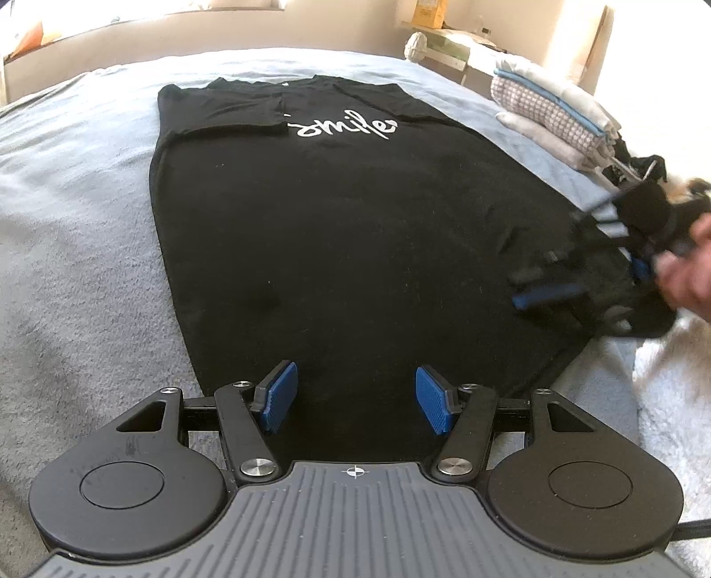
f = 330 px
| distance camera to the spot at pixel x=127, y=353 (inches) | 5.4 |
| the spot at pixel x=626, y=194 camera range (inches) | 7.6 |
| more distant: the spot at pixel x=593, y=126 or the spot at pixel x=225, y=132 | spot at pixel x=593, y=126 |
